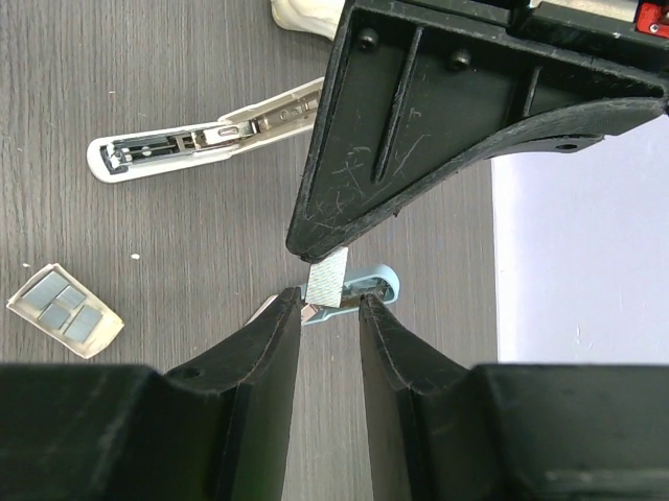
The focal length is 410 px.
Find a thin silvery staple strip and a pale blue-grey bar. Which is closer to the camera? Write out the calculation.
Thin silvery staple strip: at (329, 283), depth ~ 14.2 cm
Pale blue-grey bar: at (378, 283), depth ~ 29.7 cm
Comparison: 14.2 < 29.7
Answer: thin silvery staple strip
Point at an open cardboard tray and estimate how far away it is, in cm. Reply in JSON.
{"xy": [66, 311], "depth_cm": 25.2}
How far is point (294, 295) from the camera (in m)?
0.138
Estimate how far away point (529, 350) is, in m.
0.619
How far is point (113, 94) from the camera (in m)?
0.280
